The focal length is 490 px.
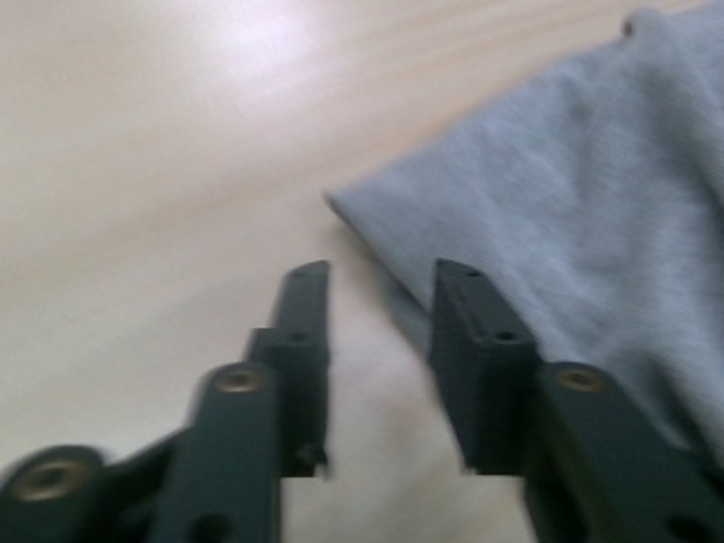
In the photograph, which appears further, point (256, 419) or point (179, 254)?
point (179, 254)

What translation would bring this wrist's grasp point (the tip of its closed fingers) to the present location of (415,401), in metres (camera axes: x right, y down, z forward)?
(0.010, 0.027, 0.015)

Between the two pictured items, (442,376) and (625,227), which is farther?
(625,227)

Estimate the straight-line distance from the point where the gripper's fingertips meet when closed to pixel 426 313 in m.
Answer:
0.020

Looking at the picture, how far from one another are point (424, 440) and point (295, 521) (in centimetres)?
3.6

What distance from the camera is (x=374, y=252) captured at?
133 millimetres

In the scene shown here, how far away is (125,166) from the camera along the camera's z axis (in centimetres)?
15.2

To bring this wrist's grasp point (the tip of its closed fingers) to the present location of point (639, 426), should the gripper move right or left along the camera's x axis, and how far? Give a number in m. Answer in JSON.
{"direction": "right", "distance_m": 0.031}

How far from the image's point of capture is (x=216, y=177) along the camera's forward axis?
0.154 metres

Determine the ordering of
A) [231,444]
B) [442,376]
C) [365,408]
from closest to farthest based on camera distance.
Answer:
[231,444]
[442,376]
[365,408]

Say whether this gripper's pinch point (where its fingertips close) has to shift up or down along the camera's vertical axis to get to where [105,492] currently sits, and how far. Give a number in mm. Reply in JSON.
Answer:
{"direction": "down", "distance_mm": 21}

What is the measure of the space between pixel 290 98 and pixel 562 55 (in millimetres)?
109

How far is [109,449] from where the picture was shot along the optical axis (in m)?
0.115

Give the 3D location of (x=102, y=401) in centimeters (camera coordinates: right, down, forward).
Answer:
(-6.5, 3.3, 11.9)

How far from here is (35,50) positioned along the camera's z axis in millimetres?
172

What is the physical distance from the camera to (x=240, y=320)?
0.133 metres

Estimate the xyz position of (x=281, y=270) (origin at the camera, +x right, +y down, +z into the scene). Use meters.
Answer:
(-0.023, 0.000, 0.141)

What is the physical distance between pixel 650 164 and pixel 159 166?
156 millimetres

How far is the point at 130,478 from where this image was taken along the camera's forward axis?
2.48 inches

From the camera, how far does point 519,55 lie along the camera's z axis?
19.5cm

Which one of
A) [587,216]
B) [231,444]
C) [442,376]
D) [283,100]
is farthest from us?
[283,100]

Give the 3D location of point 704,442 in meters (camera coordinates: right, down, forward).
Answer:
(0.069, 0.035, 0.103)

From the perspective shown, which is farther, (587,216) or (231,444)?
(587,216)

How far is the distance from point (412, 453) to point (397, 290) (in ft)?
0.134

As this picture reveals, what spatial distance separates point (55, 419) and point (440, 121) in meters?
0.149

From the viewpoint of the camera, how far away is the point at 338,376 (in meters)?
0.129

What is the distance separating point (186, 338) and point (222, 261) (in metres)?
0.025
